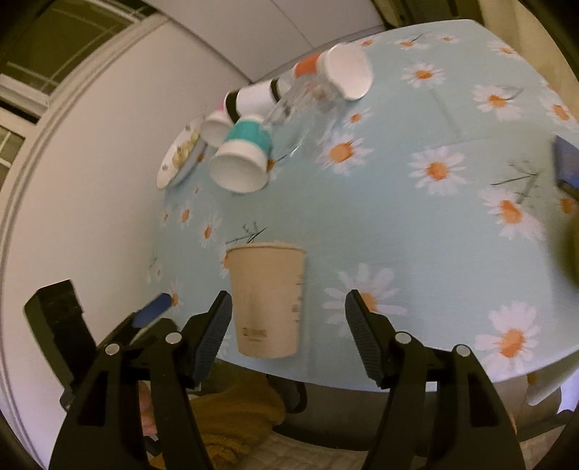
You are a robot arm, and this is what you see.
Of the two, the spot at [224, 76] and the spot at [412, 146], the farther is the spot at [224, 76].
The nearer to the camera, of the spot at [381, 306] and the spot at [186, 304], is the spot at [381, 306].
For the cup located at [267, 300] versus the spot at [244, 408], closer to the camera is the cup located at [267, 300].
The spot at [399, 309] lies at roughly 14 cm from the camera.
